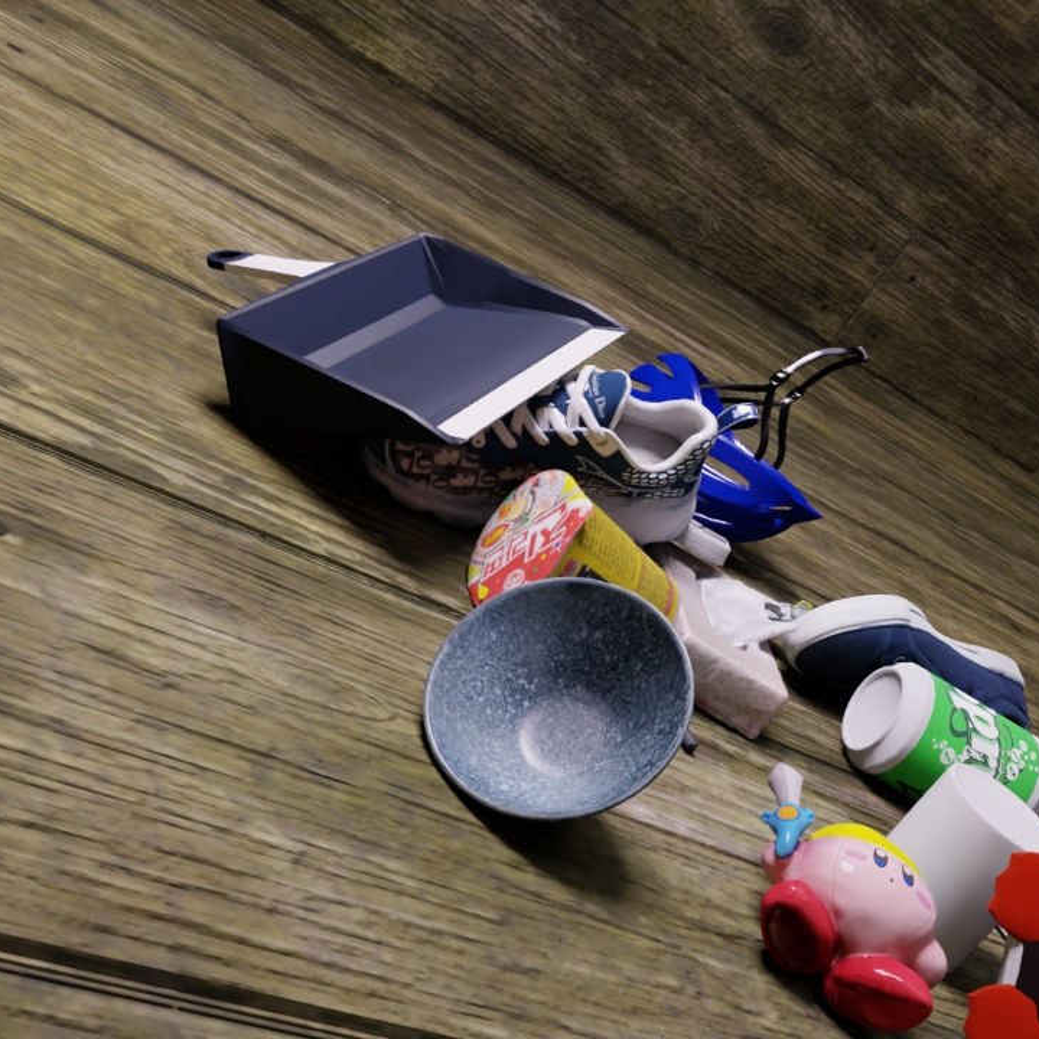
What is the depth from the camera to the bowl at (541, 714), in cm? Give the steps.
Edge pixels: (422, 699), (693, 699)
Real span parallel to the image plane ≈ 13.9 cm
Span in pixels = 693 − 422 = 271 px
Focal length ≈ 1320 px
Depth = focal length × real span / span in pixels = 1320 × 13.9 / 271 = 67.7 cm
